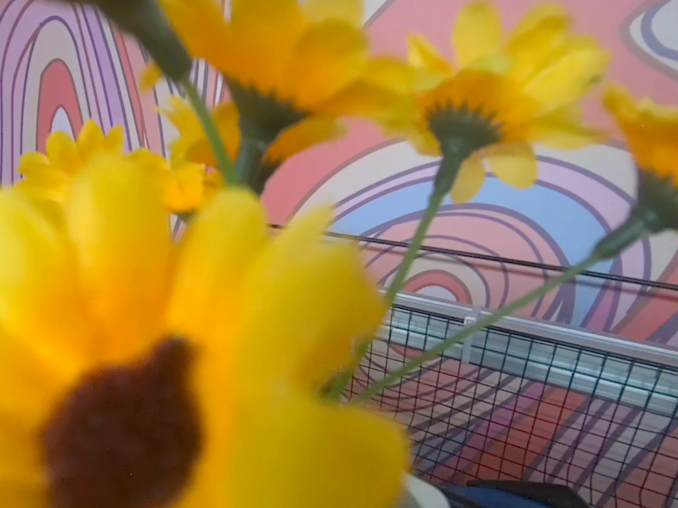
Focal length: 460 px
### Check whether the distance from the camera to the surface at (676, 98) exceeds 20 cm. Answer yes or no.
yes

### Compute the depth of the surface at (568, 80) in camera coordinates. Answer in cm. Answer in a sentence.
The z-distance from the camera to the surface at (568, 80) is 11.6 cm.

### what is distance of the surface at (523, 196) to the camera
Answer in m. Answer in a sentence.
Relative to the camera, the surface at (523, 196) sits at a depth of 0.337 m.

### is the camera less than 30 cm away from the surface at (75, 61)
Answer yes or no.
no

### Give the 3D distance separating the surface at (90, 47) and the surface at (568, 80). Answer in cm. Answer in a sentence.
The vector from the surface at (90, 47) to the surface at (568, 80) has a length of 48.5 cm.

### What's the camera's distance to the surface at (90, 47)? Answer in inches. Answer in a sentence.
The camera is separated from the surface at (90, 47) by 17.9 in.

